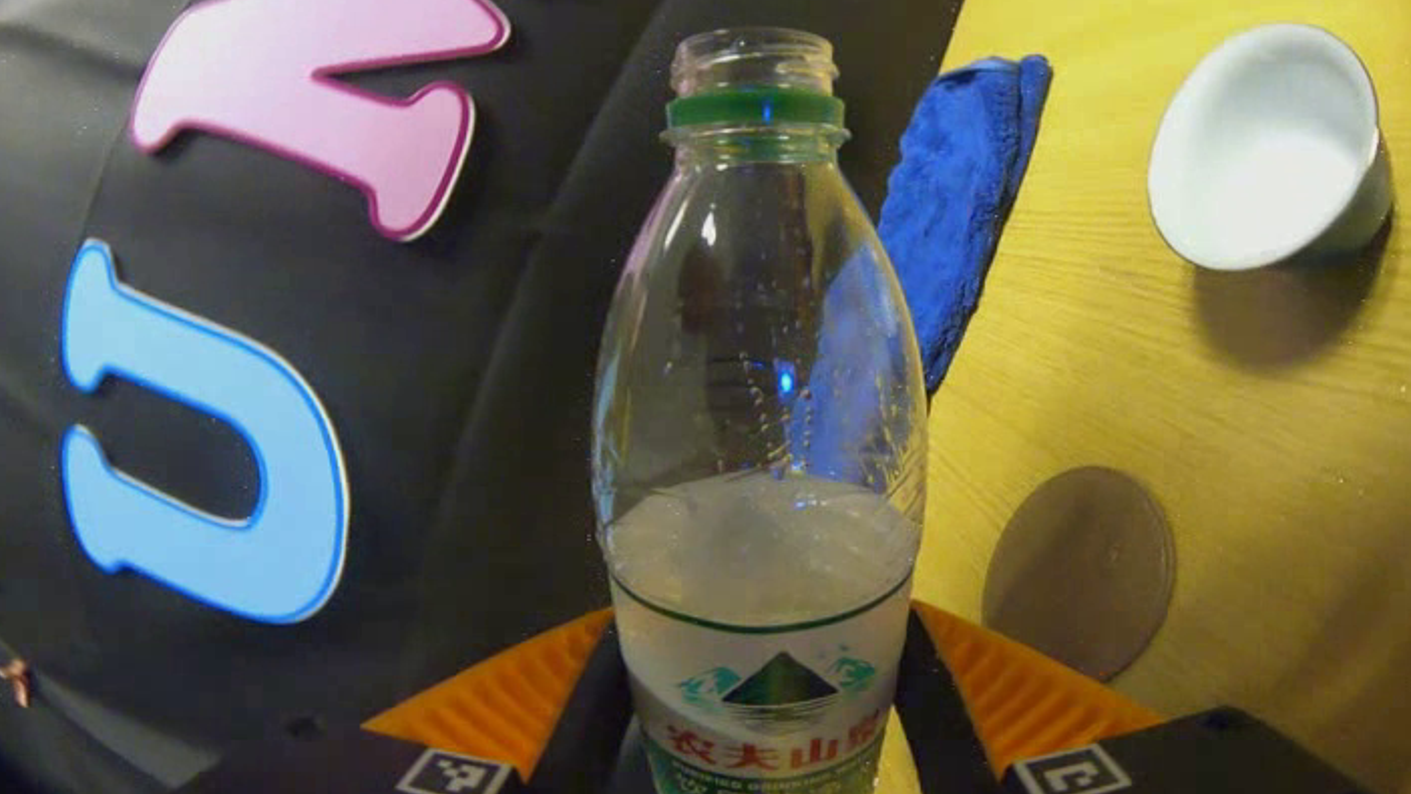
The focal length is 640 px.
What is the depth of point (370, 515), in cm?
39.8
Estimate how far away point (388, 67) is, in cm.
35.0
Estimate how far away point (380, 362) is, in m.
0.385
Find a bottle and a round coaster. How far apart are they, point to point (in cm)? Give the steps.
Bottle: at (758, 378), depth ≈ 9.2 cm
Round coaster: at (1044, 614), depth ≈ 22.3 cm
Gap in the image plane ≈ 18.2 cm
Depth gap = 22.3 - 9.2 = 13.1 cm
Distance = √(gap in the image plane² + depth gap²) = √(18.2² + 13.1²) = 22.4 cm
